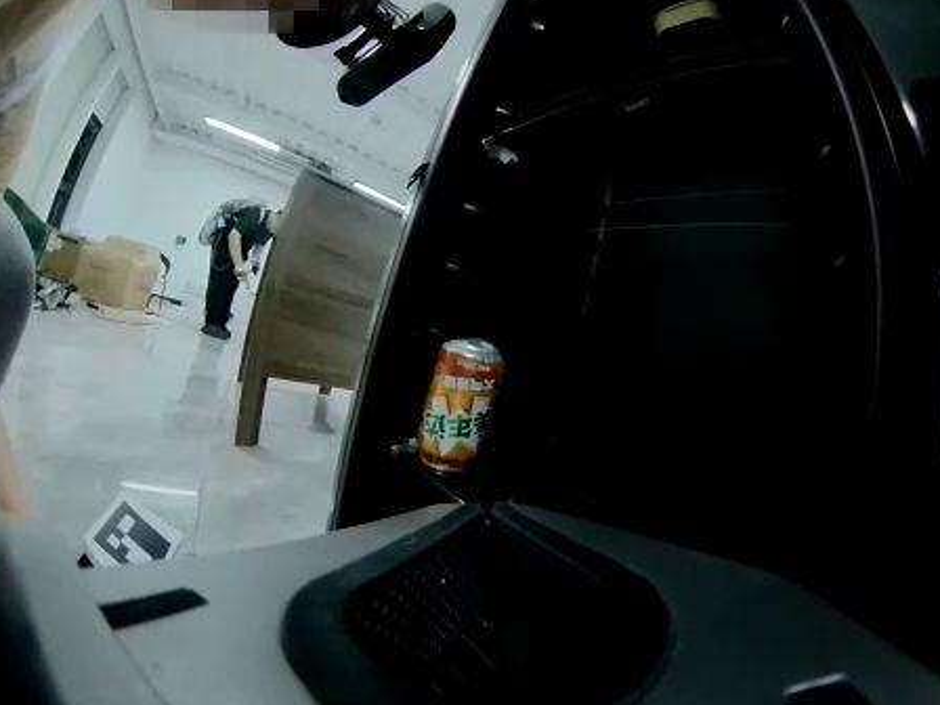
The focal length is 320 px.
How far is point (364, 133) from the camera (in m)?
3.78
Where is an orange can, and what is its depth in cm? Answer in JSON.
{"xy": [464, 406], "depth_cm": 26.3}
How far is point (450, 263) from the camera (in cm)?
31.5
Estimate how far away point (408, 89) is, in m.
2.84
